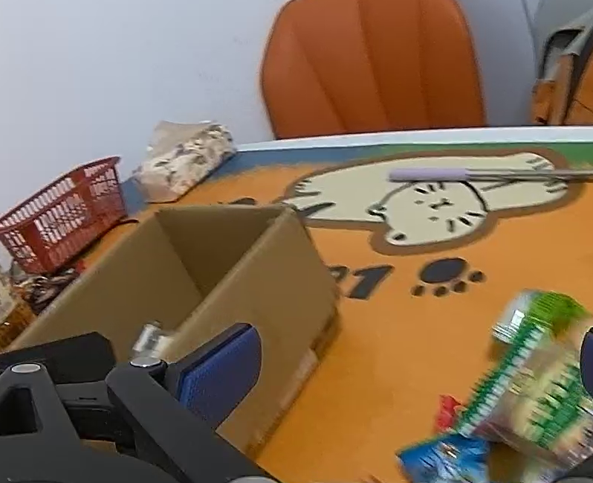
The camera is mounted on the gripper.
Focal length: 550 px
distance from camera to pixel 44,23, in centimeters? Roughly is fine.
85 centimetres
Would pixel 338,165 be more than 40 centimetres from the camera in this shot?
yes
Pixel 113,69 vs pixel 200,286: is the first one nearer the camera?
no
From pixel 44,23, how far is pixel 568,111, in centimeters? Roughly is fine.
87 centimetres
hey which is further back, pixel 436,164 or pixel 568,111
pixel 568,111
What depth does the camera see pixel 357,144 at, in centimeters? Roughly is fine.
68 centimetres
